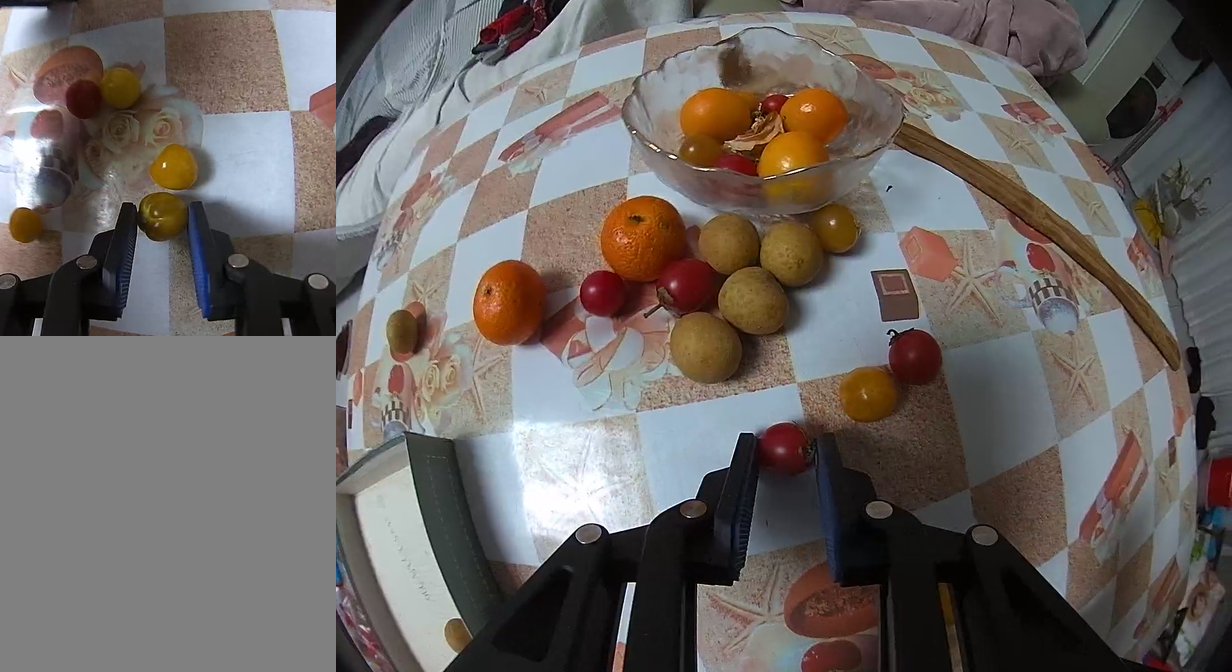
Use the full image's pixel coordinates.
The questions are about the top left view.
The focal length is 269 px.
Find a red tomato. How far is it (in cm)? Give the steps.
Position in the image: (84, 98)
Edges: (84, 79), (84, 119)
Apparent span = 119 − 79 = 40 px
Real span ≈ 2.2 cm
Distance from the camera = focal length × real span / apparent span = 269 × 2.2 / 40 = 14.8 cm
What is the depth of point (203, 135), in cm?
13.7
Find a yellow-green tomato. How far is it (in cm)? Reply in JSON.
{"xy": [162, 216], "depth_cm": 11.2}
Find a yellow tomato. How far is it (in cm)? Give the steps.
Position in the image: (173, 166)
Edges: (158, 155), (194, 184)
Apparent span = √((194 − 158)² + (184 − 155)²) = 46 px
Real span ≈ 2.2 cm
Distance from the camera = focal length × real span / apparent span = 269 × 2.2 / 46 = 12.9 cm
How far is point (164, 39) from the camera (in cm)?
14.9
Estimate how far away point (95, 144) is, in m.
0.150
